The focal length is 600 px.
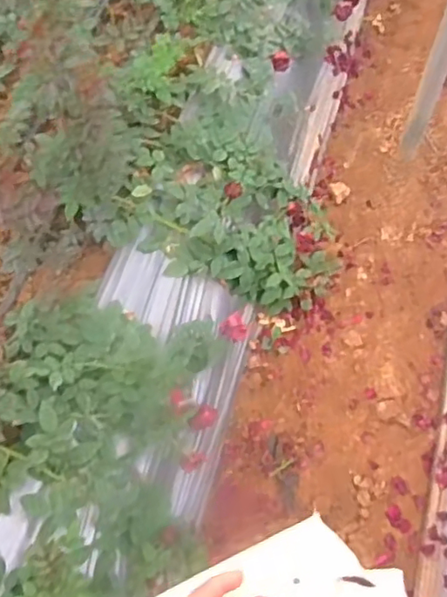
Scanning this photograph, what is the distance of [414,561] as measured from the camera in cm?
129.2

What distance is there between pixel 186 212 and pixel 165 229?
73 mm

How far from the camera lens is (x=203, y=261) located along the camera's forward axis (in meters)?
1.395

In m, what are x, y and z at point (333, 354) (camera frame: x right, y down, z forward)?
(0.285, 0.147, 1.548)

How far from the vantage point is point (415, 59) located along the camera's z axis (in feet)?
6.982

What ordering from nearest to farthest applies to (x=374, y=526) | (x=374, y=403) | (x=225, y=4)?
1. (x=374, y=526)
2. (x=374, y=403)
3. (x=225, y=4)

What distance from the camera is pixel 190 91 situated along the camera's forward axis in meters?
1.575

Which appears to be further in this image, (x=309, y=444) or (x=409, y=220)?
(x=409, y=220)

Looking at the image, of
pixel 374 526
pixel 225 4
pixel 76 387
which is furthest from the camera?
pixel 225 4

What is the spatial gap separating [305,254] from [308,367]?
315 millimetres

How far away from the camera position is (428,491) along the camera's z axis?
1371mm

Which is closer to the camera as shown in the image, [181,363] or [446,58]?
[181,363]

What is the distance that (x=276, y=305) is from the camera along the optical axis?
154.0cm

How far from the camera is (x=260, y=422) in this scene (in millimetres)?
1437

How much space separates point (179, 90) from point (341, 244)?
1.972 feet

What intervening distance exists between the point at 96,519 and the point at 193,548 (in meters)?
0.210

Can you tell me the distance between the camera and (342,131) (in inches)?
76.08

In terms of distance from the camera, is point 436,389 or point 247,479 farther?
point 436,389

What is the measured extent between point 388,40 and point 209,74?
90.6cm

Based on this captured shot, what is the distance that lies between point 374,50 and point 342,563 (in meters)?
1.905

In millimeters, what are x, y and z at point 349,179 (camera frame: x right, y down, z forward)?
(384, -359, 1835)

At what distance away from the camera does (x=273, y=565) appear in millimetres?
737

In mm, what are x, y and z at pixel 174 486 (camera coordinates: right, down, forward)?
(-98, 381, 1198)
